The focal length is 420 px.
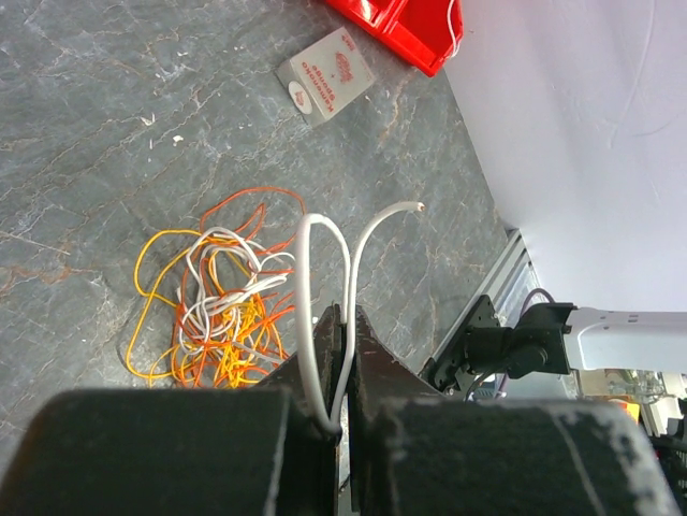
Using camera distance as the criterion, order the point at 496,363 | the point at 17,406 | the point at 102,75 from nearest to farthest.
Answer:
the point at 17,406 < the point at 102,75 < the point at 496,363

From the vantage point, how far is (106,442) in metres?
0.031

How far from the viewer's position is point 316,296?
41.9 centimetres

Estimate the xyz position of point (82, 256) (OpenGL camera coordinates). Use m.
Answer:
(-0.179, 0.002, -0.278)

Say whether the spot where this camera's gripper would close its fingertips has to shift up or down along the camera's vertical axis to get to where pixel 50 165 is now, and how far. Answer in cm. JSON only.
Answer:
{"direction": "up", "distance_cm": 8.1}

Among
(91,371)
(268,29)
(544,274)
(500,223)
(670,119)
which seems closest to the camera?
(91,371)

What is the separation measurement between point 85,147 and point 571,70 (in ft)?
2.128

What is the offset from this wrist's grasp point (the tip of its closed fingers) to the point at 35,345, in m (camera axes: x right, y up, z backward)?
(-0.189, -0.033, -0.105)

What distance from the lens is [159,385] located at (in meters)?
0.301

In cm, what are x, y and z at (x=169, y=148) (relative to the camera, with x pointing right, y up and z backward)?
(-14.3, 8.7, -33.1)

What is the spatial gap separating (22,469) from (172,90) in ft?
1.198

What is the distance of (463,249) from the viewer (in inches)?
25.26

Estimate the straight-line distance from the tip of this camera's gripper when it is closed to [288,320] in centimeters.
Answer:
25.1

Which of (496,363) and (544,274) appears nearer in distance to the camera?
(496,363)

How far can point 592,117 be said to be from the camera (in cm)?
63.9

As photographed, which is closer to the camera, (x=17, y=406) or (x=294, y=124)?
(x=17, y=406)

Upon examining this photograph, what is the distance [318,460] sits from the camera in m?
0.055

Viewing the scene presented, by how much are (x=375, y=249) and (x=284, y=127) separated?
0.557 feet

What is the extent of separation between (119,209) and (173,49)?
146 mm

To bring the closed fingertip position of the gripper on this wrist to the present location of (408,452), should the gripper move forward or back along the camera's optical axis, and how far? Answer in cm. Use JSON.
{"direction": "back", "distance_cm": 11.8}

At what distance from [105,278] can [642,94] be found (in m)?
0.703

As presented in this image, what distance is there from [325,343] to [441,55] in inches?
22.54

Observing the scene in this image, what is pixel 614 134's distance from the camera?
0.634 metres

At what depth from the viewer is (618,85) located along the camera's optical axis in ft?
1.972

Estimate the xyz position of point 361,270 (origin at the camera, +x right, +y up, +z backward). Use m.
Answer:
(0.012, -0.013, -0.471)

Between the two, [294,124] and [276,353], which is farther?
[294,124]

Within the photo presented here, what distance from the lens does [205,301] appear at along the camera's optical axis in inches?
13.14
